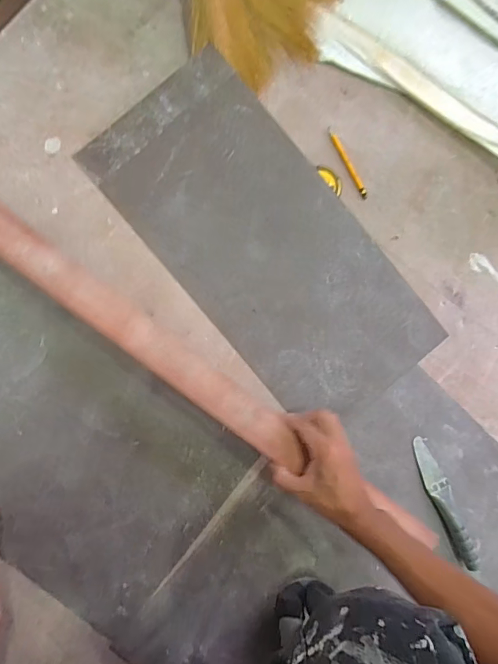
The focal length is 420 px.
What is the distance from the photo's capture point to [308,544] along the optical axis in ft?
2.02

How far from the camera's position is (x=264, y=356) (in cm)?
62.4

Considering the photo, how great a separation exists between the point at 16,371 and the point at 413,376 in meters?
0.58

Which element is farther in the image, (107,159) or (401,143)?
(401,143)

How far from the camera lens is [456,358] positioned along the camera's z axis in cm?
67.3

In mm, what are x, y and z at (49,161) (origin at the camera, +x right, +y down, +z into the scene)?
(-280, -238, 590)

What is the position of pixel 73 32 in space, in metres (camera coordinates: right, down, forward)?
(-0.253, -0.433, 0.609)

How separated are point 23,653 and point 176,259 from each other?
0.56 metres

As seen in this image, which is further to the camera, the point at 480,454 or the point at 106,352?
the point at 480,454

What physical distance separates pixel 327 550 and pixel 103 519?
32.2 centimetres

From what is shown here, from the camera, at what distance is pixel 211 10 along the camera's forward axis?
0.57m

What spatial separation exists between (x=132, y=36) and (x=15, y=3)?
157mm

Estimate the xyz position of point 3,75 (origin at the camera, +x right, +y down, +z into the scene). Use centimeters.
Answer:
(-33.9, -35.5, 58.1)

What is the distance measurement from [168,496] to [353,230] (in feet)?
1.51

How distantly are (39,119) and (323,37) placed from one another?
0.44 m

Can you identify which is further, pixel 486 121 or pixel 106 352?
pixel 486 121

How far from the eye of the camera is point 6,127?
579 millimetres

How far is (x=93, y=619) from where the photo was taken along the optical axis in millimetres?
558

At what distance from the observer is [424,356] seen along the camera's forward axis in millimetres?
639

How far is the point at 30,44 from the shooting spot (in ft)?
1.94

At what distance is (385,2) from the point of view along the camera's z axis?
26.07 inches
